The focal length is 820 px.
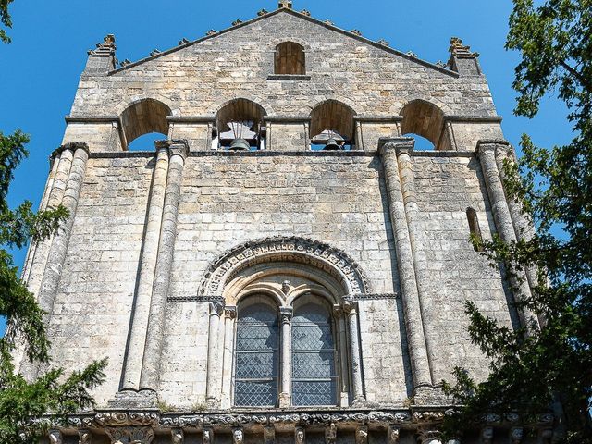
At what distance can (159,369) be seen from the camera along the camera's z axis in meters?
13.2

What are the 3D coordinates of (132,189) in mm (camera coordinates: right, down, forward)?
(-3324, -669, 16641)

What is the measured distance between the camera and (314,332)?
14734 mm

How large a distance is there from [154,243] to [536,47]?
24.4 ft

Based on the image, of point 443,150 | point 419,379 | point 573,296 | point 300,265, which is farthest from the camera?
point 443,150

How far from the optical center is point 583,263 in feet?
36.0

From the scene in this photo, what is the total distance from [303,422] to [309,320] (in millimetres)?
3200

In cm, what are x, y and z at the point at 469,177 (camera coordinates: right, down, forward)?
(363, -94, 1709)

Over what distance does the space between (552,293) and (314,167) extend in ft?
23.3

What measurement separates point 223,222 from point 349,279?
2808mm

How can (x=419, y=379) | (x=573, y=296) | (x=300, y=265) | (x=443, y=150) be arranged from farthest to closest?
(x=443, y=150), (x=300, y=265), (x=419, y=379), (x=573, y=296)

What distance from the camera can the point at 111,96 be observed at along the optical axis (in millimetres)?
19219

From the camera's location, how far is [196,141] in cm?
1816

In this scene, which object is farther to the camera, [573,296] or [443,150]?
[443,150]

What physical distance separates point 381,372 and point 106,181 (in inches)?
282

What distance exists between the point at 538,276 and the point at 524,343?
973 millimetres

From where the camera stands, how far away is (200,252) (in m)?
15.3

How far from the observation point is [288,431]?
474 inches

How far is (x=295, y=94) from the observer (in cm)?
1944

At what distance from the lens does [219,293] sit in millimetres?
14625

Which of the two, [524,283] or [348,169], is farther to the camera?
[348,169]

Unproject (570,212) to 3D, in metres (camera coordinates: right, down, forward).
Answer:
(3.87, -0.14, 11.55)

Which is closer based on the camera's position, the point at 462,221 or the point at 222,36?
the point at 462,221
